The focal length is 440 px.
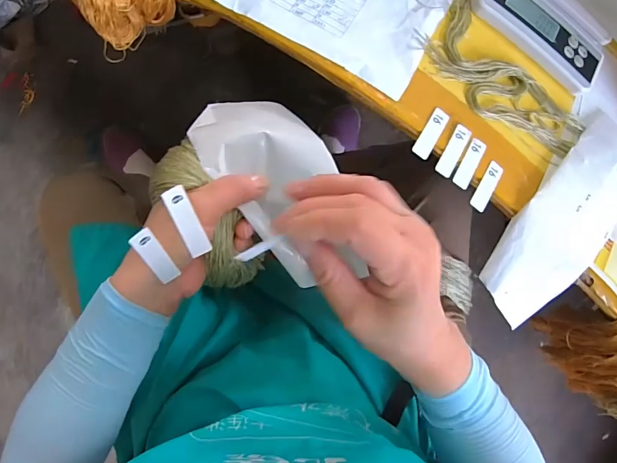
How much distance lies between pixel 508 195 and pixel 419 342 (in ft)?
0.661

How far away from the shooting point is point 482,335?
1079 mm

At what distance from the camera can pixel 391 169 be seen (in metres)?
0.585

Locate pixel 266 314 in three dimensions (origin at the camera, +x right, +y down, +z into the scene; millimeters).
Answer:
(-52, 101, 528)

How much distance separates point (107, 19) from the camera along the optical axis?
1.131ft

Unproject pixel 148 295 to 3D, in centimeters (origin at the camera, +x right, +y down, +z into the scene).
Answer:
(-11.3, 4.5, 29.4)

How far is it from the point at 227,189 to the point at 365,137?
2.428 feet

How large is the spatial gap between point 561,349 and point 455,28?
44.0 centimetres

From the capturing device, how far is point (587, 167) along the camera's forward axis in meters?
0.369

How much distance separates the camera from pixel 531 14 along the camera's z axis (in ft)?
1.162

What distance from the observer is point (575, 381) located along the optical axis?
1.683 ft

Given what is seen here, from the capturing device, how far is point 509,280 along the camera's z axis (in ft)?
1.250

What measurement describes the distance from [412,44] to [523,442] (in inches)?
13.85

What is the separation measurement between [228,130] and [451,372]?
236 mm

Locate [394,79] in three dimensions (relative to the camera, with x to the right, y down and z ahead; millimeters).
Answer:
(77, -134, 363)

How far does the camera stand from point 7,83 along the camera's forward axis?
0.915 metres

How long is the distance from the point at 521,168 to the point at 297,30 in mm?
239

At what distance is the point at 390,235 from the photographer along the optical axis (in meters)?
0.224
